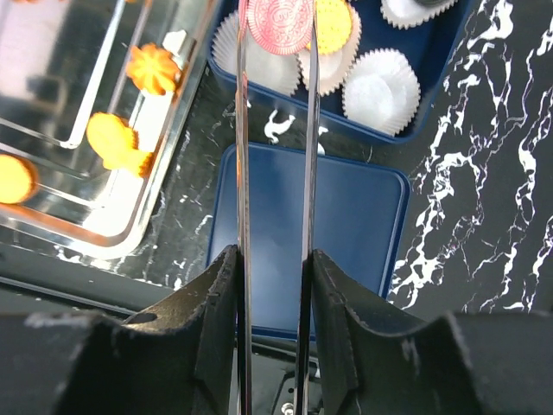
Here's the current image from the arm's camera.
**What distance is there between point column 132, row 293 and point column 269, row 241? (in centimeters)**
14.6

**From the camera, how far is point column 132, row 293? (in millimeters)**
337

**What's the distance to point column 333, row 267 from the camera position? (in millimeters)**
115

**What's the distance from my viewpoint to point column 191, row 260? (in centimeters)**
33.1

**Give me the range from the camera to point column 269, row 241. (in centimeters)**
33.5

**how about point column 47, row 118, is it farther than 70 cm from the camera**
No

